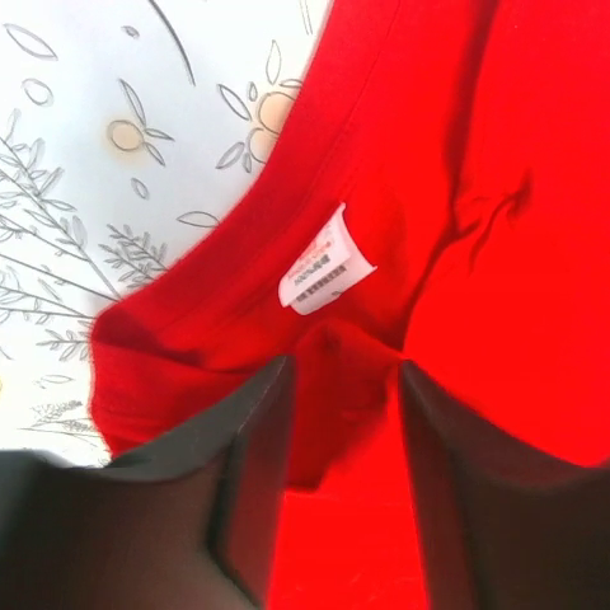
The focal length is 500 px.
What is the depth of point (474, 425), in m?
0.092
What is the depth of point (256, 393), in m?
0.110
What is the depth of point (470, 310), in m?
0.167
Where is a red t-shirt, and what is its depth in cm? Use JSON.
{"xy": [542, 165], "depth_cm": 14.8}
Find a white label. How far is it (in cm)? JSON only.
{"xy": [329, 266], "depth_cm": 13.1}
